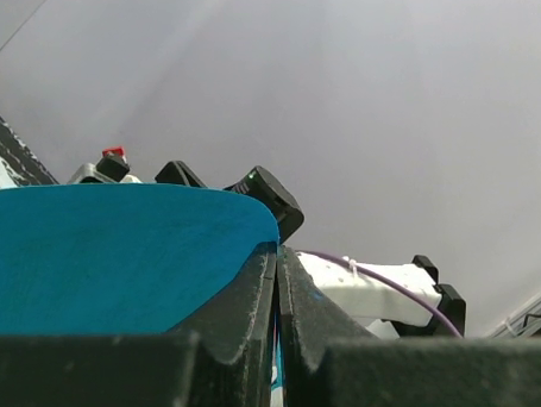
pixel <35, 317> further than 3.5in from cam
Return a boolean.
Answer:
True
Please report the distance between the lens and pixel <299, 196>. [inches]
Answer:
33.1
hey which is further back, pixel <356, 7> or pixel <281, 292>
Answer:
pixel <356, 7>
How far away from the viewer does pixel <19, 276> sit (inches)?
Answer:
6.2
